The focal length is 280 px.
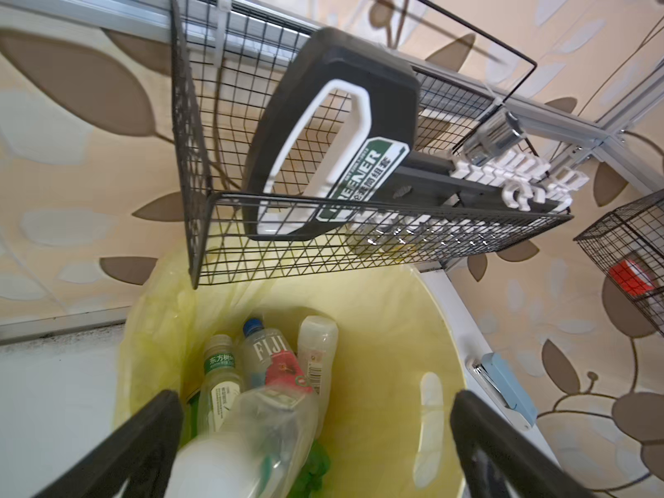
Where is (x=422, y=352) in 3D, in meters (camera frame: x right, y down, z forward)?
(0.091, 0.098, 0.288)

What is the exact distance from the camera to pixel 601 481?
60.1cm

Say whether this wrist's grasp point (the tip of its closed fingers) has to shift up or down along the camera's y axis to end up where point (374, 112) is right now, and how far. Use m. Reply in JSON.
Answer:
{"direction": "up", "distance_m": 0.110}

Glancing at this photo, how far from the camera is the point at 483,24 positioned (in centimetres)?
29.2

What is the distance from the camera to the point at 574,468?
63.6 cm

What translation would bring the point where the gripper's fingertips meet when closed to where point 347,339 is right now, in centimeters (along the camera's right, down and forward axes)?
(2.5, 6.4, 28.2)

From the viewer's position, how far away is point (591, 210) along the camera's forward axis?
0.575m

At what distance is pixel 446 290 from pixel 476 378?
20.6cm

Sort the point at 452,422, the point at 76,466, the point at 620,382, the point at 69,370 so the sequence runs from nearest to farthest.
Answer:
the point at 76,466 < the point at 452,422 < the point at 69,370 < the point at 620,382

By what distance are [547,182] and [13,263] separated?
553 millimetres

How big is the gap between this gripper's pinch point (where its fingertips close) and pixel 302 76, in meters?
0.113

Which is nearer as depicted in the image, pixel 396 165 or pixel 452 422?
pixel 452 422

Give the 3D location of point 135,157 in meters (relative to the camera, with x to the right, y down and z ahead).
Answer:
(-0.191, -0.083, 0.260)

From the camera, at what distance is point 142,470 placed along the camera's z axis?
0.246 ft

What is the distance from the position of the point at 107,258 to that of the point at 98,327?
131mm

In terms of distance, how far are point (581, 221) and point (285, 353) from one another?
642 millimetres

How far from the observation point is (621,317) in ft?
1.830

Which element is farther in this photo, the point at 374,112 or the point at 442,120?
the point at 442,120

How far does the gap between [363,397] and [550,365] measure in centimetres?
56.3

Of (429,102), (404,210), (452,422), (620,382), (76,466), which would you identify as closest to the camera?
(76,466)

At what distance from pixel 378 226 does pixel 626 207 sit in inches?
19.02

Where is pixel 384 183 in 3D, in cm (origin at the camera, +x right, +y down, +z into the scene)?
(3.4, -4.0, 18.3)

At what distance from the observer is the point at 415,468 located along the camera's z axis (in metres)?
0.244

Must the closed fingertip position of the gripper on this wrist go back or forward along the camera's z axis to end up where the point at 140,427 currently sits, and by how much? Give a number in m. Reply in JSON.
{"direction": "back", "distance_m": 0.023}

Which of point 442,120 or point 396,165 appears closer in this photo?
point 396,165

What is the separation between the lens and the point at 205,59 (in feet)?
0.663

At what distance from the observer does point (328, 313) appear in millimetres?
370
